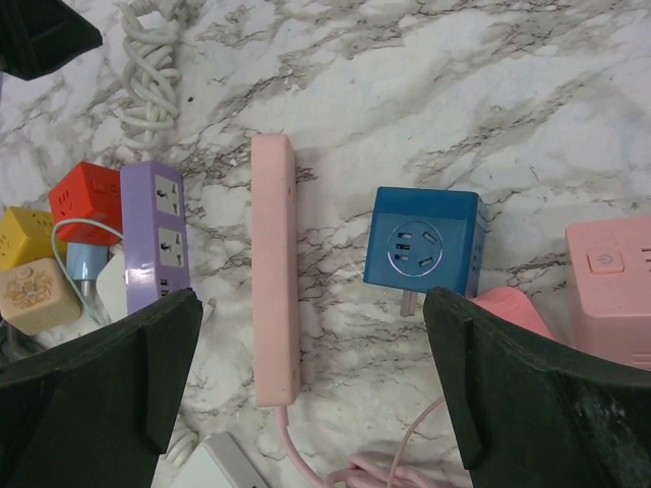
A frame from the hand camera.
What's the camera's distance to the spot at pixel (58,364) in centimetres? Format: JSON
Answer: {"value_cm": 8.0}
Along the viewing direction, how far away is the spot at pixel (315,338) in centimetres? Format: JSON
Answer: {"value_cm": 31.4}
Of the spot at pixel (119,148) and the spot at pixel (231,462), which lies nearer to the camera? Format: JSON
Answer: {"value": "spot at pixel (231,462)"}
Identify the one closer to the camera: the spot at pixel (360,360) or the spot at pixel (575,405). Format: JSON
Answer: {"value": "spot at pixel (575,405)"}
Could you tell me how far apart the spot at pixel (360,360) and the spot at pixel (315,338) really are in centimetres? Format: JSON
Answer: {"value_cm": 4.0}
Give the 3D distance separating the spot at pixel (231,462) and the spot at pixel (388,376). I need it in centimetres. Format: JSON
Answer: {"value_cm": 14.6}
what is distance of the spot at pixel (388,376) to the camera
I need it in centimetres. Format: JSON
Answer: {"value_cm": 28.4}
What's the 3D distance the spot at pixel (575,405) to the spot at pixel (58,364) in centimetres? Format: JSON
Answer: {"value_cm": 9.4}
